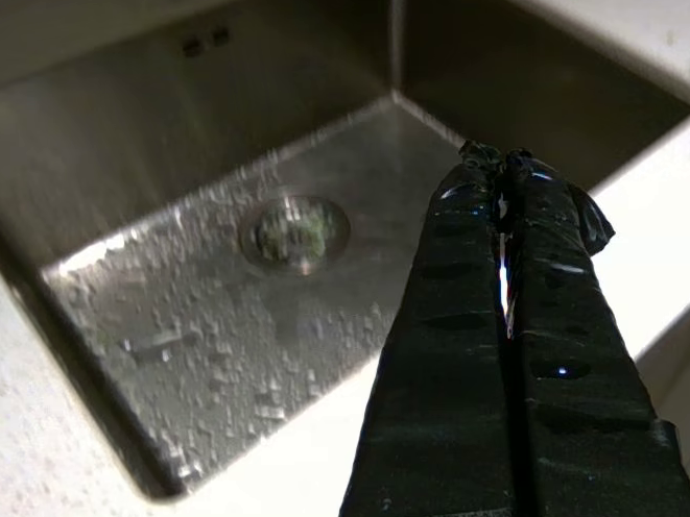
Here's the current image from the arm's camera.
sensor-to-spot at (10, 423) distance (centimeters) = 37
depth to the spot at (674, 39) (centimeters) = 57
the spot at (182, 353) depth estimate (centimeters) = 64
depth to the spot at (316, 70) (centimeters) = 78
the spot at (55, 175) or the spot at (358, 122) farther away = spot at (358, 122)
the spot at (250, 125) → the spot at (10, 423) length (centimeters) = 47
